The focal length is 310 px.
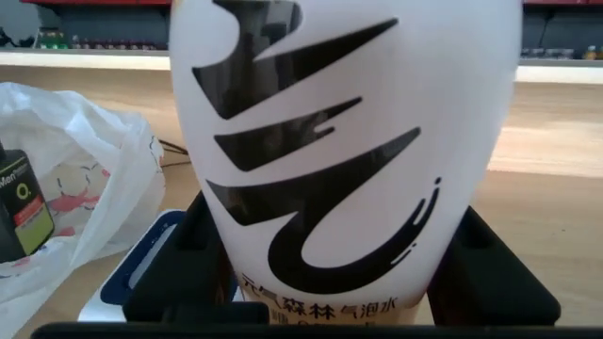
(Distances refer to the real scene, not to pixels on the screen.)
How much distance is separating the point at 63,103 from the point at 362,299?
0.389 metres

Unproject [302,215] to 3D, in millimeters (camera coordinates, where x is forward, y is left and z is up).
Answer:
(61, 0, -9)

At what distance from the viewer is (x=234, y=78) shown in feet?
0.170

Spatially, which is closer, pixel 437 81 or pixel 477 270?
pixel 437 81

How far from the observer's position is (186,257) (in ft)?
0.255

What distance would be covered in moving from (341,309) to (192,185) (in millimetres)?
428

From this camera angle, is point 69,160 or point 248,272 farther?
point 69,160

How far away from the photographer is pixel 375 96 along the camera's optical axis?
0.161 feet

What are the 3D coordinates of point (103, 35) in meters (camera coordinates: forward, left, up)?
(1.753, 1.143, 0.784)

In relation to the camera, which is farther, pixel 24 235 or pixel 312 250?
pixel 24 235

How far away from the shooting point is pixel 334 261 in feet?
0.219

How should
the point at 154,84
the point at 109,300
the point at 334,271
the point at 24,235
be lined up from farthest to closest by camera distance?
1. the point at 154,84
2. the point at 24,235
3. the point at 109,300
4. the point at 334,271

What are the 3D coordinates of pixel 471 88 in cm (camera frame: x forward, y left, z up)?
(5.1, -2.9, 1.4)

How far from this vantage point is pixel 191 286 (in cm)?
7.0

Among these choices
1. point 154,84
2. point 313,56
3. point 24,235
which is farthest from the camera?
point 154,84

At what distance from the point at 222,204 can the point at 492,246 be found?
0.231 feet

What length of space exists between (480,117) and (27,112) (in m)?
0.418

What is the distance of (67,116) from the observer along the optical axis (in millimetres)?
335

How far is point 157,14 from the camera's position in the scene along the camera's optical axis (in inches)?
66.41

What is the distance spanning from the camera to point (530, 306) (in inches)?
2.56

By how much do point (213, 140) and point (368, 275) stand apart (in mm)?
45

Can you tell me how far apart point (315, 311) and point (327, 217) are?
3.0 centimetres

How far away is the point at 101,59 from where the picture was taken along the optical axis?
0.550 metres
